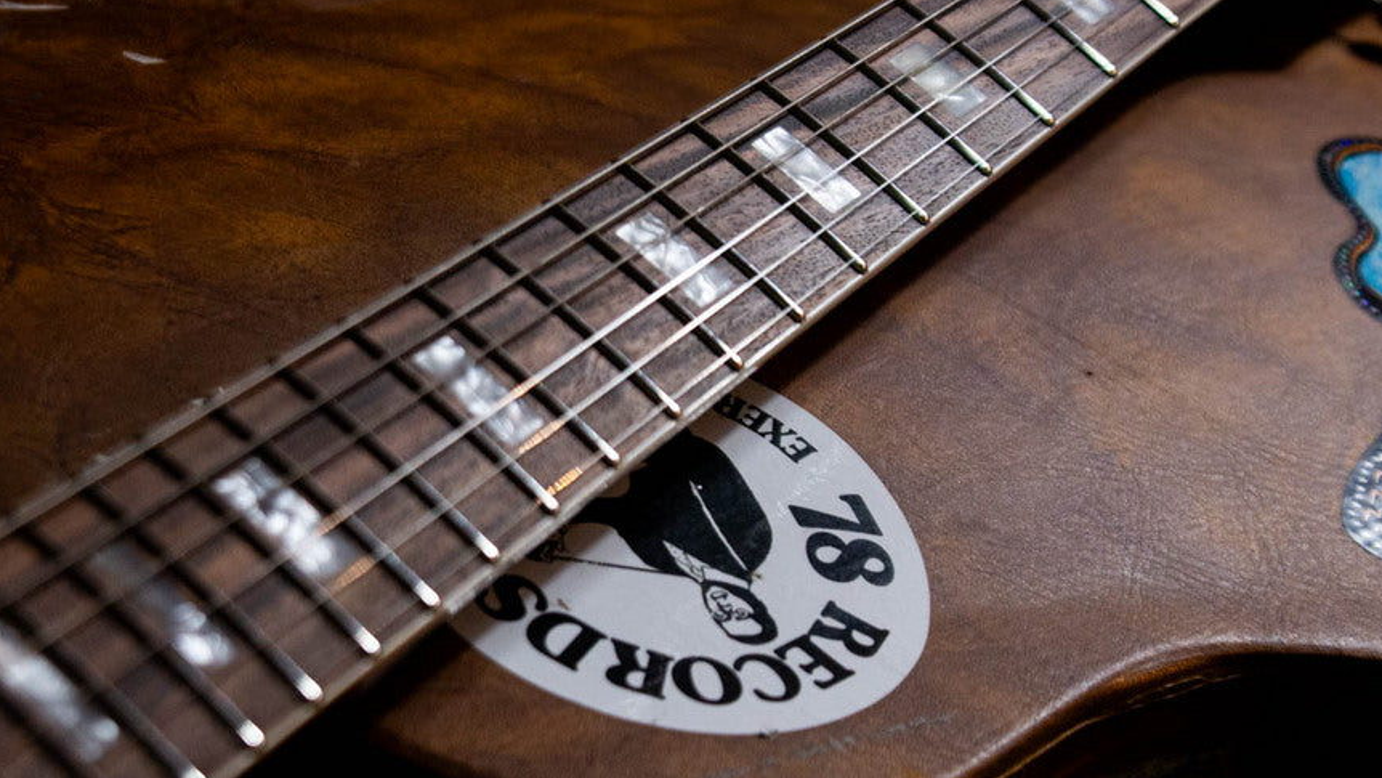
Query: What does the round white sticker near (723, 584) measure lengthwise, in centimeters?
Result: 9.2 centimetres
